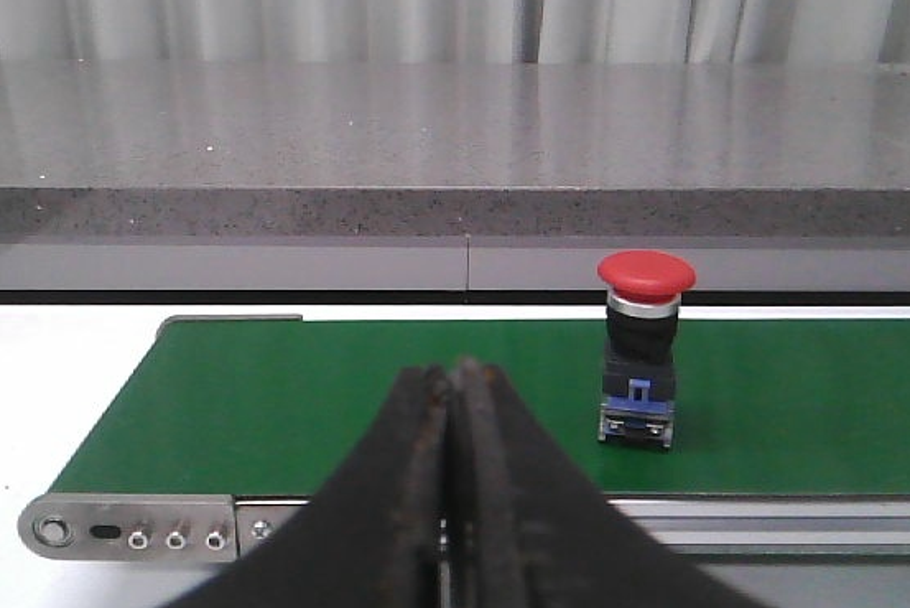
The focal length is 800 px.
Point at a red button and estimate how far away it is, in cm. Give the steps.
Location: (640, 277)
Endpoints: (601, 276), (695, 276)
Size in pixels = 695 − 601 = 94 px
Physical size ≈ 3.7 cm
Distance = focal length × physical size ÷ size in pixels = 800 × 3.7 ÷ 94 = 31.5 cm
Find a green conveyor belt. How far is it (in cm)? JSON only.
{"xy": [236, 406], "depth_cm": 36.9}
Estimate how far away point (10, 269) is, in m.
0.622
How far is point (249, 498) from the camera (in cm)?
30.8
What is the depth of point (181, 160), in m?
0.647
